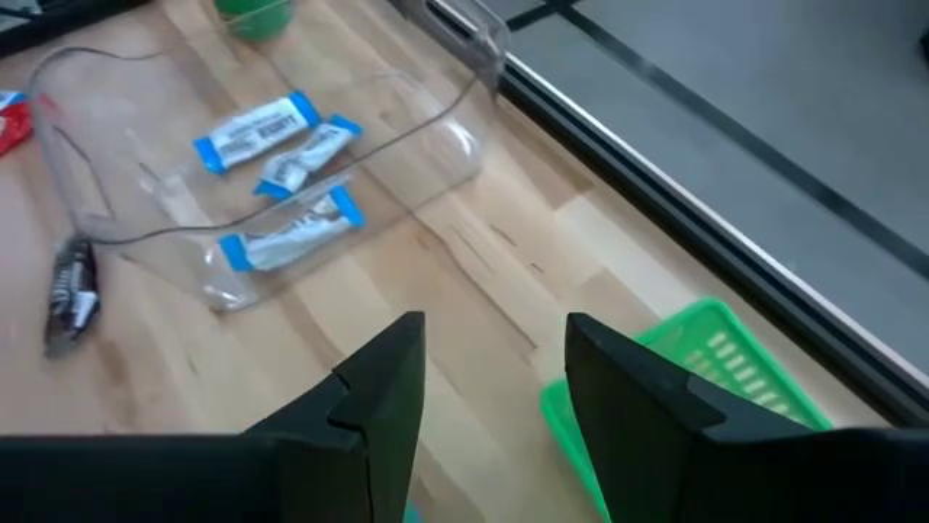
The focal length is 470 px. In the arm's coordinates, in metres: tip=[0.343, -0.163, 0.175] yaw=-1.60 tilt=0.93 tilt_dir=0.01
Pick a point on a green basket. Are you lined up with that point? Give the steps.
Green basket: at (710, 362)
Spot straight below the gripper: (498, 467)
Offset right in the picture: about 0.118 m
Offset up in the picture: about 0.048 m
Picture right, in the arm's axes = (cos(yaw), sin(yaw)) = (cos(-1.60), sin(-1.60)) = (-0.029, -1.000)
Picture up, in the arm's axes = (-sin(yaw), cos(yaw)) = (1.000, -0.029)
Move = offset right * picture right + offset up * picture up = 0.118 * (-0.029, -1.000) + 0.048 * (1.000, -0.029) = (0.045, -0.119) m
New position = tip + move = (0.343, -0.163) + (0.045, -0.119) = (0.388, -0.282) m
Length of the move = sqrt(0.045^2 + (-0.119)^2) = 0.127 m
Lined up (within 0.02 m)? 0.127 >= 0.02, so no
